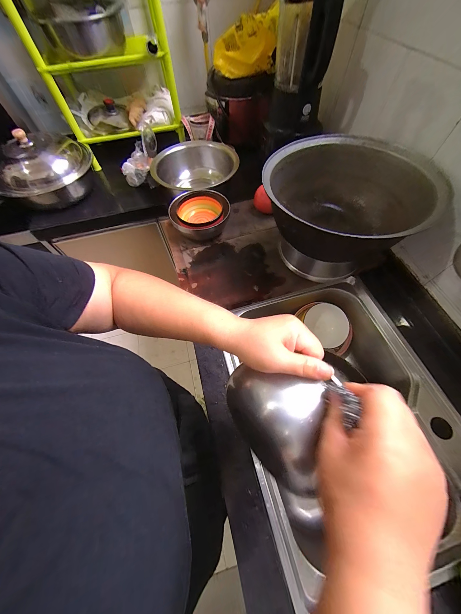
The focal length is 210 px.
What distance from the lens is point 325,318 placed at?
2.103 ft

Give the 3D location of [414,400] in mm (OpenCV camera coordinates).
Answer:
(403, 204, 469)

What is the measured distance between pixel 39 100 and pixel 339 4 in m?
1.28

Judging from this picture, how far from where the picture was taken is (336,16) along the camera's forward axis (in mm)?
447

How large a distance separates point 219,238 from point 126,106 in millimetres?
764

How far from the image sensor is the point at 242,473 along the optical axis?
1.370 feet

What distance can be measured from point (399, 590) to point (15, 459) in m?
0.23

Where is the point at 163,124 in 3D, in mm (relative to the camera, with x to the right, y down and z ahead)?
(-274, -751, 883)

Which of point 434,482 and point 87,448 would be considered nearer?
point 434,482

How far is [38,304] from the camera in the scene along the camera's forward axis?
201 millimetres

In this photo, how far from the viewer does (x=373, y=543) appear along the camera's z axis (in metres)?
0.12

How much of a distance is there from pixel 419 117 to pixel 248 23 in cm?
59.3

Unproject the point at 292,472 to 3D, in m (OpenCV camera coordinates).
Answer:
(0.063, 0.170, 0.219)

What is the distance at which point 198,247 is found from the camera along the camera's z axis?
653 mm

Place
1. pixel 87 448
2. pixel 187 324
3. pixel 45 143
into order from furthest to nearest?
pixel 45 143 → pixel 187 324 → pixel 87 448

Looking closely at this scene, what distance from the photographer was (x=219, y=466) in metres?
0.43

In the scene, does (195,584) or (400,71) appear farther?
(400,71)

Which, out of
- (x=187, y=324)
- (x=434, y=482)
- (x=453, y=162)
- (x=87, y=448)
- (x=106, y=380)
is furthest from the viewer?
(x=453, y=162)

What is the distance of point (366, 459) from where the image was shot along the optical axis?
13.6 centimetres

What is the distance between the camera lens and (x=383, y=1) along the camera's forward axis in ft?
1.57

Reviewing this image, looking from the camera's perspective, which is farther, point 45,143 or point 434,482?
point 45,143

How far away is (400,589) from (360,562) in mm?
20

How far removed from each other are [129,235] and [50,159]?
329 millimetres
